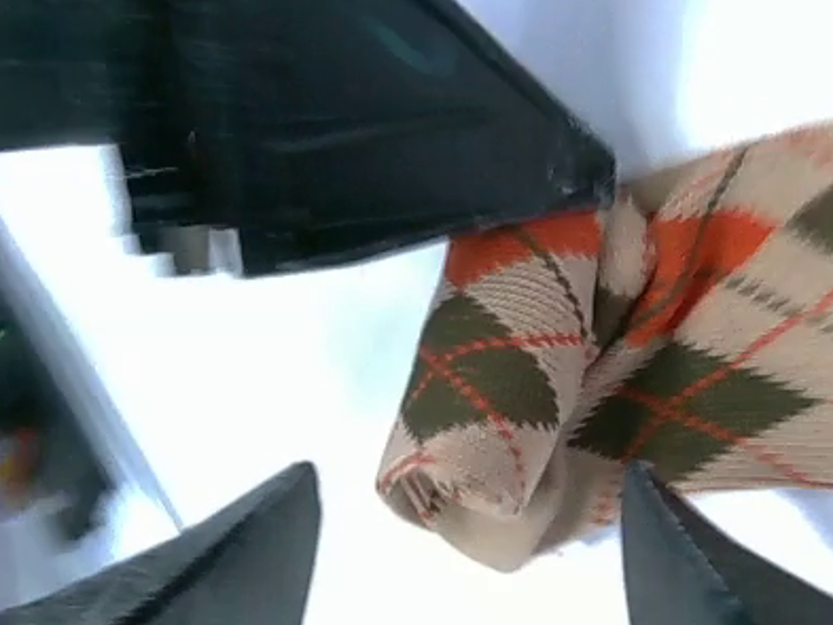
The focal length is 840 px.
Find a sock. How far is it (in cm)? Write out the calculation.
Pixel: (819, 304)
Endpoints: (749, 142), (790, 485)
Span in the image = sqrt((790 - 749)^2 + (485 - 142)^2) = 345 px
Actual span: about 7.7 cm
Distance = focal length * actual span / span in the image = 840 * 7.7 / 345 = 18.7 cm
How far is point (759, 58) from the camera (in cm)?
18.2
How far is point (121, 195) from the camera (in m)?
0.136
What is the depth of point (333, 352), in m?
0.284
